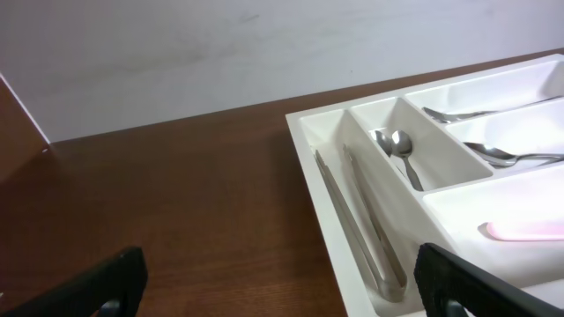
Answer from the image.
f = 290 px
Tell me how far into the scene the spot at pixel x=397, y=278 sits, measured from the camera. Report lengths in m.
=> around 0.249 m
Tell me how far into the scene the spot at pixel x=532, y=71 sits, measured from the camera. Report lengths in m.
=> around 0.428 m
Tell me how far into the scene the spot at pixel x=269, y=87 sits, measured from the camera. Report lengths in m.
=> around 0.607 m
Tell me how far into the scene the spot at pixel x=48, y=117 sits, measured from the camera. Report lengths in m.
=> around 0.631 m
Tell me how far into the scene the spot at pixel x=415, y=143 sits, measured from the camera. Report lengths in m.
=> around 0.395 m
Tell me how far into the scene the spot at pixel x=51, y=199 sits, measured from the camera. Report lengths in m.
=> around 0.468 m
